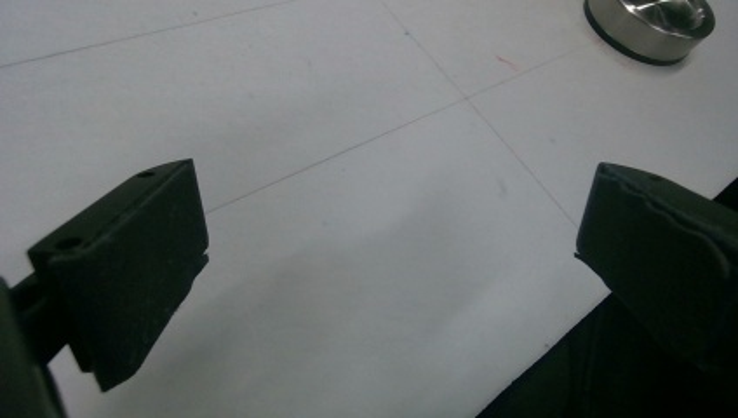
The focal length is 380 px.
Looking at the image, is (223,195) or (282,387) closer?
(282,387)

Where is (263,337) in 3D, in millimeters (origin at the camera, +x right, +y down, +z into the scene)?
(-34, 41, 120)

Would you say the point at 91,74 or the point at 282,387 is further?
the point at 91,74

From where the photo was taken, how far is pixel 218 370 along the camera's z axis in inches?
4.47

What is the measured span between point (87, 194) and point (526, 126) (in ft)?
0.618

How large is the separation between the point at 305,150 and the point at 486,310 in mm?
94

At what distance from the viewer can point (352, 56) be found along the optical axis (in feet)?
0.607

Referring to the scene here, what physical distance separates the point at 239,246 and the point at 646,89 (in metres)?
0.244

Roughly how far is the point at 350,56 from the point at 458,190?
8.5 cm

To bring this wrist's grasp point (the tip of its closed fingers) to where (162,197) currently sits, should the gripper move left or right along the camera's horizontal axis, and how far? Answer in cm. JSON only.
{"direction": "left", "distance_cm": 4.4}

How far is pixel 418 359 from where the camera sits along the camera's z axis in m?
0.127

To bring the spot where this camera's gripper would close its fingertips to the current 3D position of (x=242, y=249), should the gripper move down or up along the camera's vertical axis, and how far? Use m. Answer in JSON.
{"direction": "down", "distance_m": 0.019}

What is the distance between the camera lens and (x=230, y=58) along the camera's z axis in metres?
0.170

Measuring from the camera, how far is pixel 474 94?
7.49 inches

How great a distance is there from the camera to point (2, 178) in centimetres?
12.7

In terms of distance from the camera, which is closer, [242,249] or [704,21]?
[242,249]

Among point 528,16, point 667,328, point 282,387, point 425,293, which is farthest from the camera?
point 528,16

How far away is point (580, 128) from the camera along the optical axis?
0.195 metres

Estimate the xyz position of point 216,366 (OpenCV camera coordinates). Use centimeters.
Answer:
(-4.6, 4.8, 11.4)

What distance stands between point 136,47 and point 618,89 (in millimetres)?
251

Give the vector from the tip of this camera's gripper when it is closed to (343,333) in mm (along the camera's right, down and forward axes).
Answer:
(-13, 46, 18)

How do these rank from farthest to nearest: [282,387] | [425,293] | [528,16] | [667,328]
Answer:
[528,16] → [425,293] → [282,387] → [667,328]

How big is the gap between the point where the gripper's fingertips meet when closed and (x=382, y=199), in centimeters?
4.5

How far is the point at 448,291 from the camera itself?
14.0 centimetres

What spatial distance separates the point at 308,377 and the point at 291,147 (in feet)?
0.286

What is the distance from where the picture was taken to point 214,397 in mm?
110

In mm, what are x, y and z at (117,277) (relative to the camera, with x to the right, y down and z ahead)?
(-40, 11, 60)
